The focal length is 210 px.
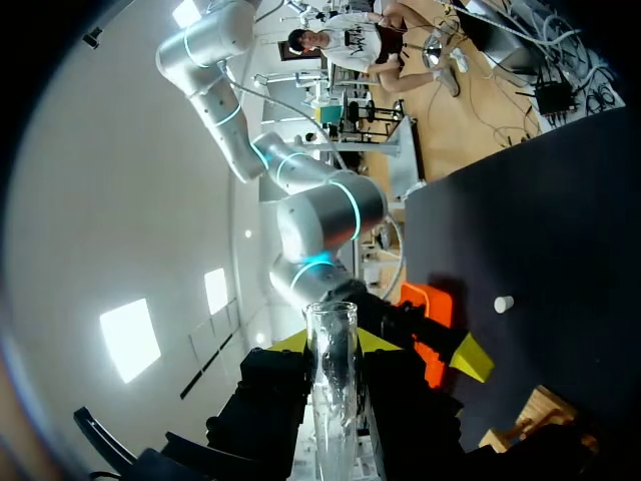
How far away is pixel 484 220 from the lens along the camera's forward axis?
0.898ft

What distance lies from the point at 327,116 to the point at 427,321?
255.7cm

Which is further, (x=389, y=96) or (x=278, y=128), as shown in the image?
(x=278, y=128)

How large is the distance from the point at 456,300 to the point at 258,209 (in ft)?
17.06

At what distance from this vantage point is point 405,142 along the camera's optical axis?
1.94 m

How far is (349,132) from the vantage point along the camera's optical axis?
242.4cm

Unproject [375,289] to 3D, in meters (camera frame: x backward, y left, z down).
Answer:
(-3.693, -0.774, 0.677)

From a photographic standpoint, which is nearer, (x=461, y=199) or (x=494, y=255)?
(x=494, y=255)

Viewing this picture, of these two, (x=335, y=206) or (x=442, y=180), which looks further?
(x=442, y=180)

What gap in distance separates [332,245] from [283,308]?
5.14 meters

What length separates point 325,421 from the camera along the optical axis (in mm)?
78

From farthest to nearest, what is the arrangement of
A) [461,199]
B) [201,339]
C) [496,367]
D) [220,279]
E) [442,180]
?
[220,279] > [201,339] > [442,180] > [461,199] > [496,367]

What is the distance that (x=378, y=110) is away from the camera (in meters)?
2.03

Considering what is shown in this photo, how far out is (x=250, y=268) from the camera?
4.32 metres

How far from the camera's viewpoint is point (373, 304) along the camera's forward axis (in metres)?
0.25

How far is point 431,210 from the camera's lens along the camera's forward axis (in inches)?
17.81

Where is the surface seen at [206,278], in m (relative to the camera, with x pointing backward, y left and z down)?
(-2.599, 1.741, 0.378)

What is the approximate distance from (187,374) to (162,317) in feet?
2.53

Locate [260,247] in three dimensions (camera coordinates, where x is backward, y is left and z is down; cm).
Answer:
(-500.6, 172.0, -9.7)

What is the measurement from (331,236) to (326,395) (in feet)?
0.76

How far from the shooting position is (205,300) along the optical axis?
98.98 inches

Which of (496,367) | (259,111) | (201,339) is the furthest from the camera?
(259,111)

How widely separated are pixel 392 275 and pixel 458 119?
7.465 ft
